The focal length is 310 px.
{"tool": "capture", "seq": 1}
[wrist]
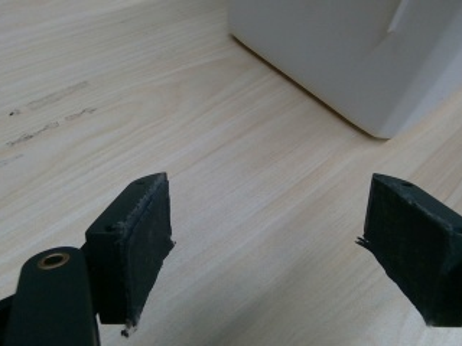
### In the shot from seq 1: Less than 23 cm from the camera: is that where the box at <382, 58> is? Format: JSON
{"estimate": true}

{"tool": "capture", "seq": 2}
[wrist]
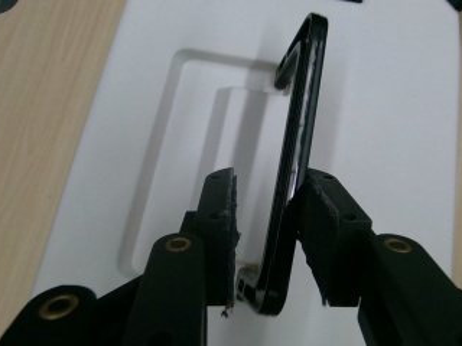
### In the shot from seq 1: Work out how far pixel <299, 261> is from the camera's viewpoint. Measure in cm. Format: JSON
{"estimate_cm": 15.2}

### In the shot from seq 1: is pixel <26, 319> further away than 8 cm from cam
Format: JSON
{"estimate": false}

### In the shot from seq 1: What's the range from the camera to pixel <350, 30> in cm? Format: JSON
{"estimate_cm": 16.6}

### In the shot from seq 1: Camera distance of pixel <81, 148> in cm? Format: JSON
{"estimate_cm": 18.4}

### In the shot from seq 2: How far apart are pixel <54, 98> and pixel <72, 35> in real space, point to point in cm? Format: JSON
{"estimate_cm": 7.2}

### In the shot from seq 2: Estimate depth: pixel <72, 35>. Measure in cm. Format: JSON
{"estimate_cm": 32.8}

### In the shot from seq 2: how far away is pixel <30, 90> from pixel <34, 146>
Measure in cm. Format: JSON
{"estimate_cm": 6.0}

